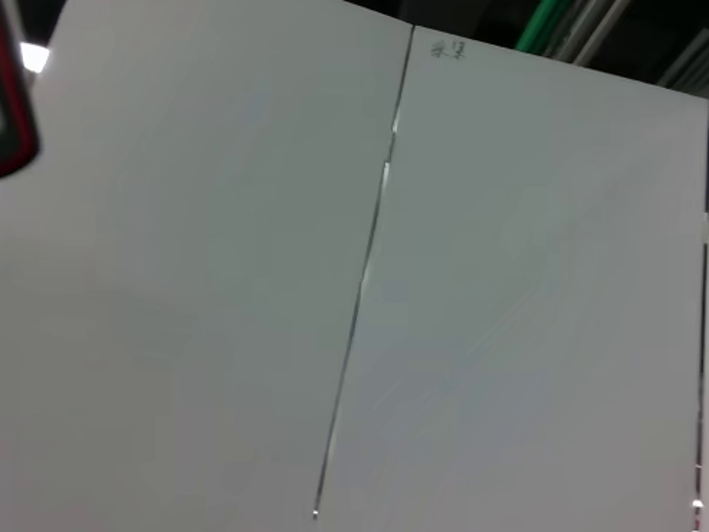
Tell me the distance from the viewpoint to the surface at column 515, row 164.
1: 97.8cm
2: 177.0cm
1

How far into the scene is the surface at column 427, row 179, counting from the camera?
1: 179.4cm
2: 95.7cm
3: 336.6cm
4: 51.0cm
2

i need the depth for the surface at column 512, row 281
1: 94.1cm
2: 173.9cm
1

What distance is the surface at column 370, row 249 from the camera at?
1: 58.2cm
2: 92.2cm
2

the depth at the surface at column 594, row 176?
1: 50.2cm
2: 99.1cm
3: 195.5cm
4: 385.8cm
2

